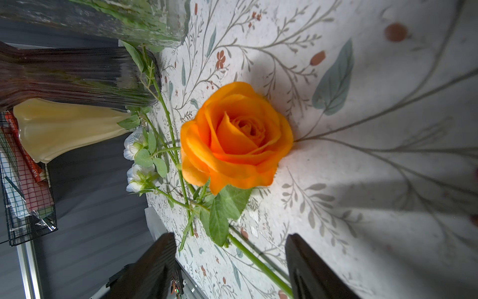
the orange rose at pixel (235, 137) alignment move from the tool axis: right: 0.001 meters, then up: 0.049 meters
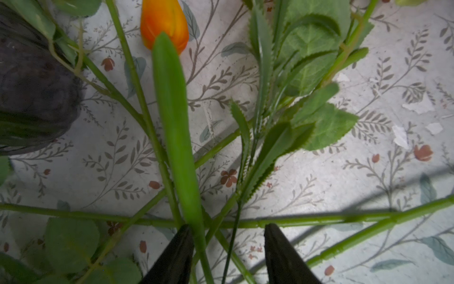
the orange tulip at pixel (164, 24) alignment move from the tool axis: left: 0.041 meters, then up: 0.105 meters
